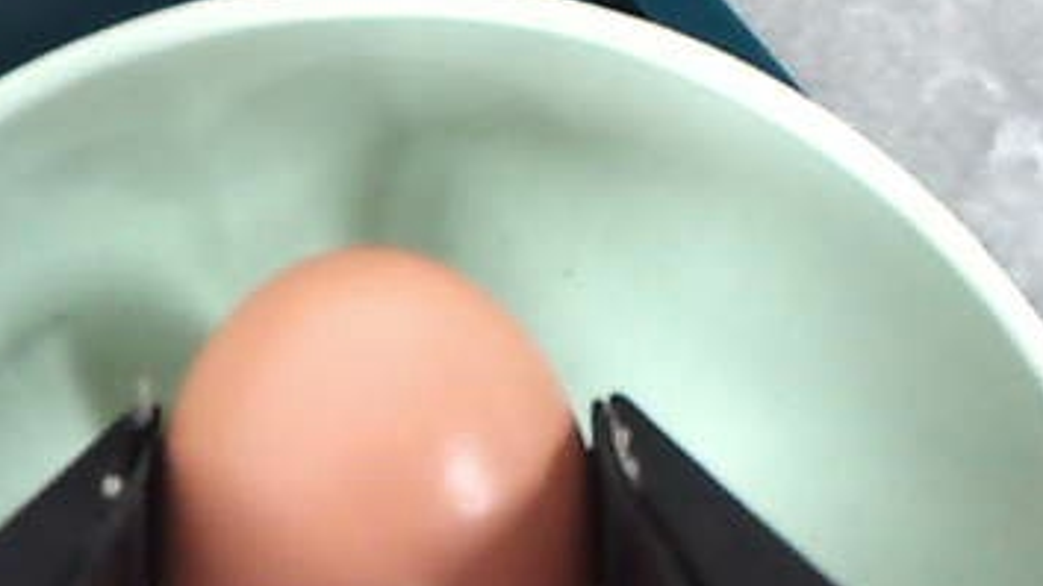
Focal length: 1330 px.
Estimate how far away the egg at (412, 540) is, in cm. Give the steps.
True span ≈ 3.6 cm
Edge pixels: (163, 540), (590, 540)
Span in pixels = 590 - 163 = 427 px
Distance from the camera = focal length × true span / span in pixels = 1330 × 3.6 / 427 = 11.2 cm
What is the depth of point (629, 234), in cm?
14.8
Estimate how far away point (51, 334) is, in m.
0.15
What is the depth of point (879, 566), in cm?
13.9
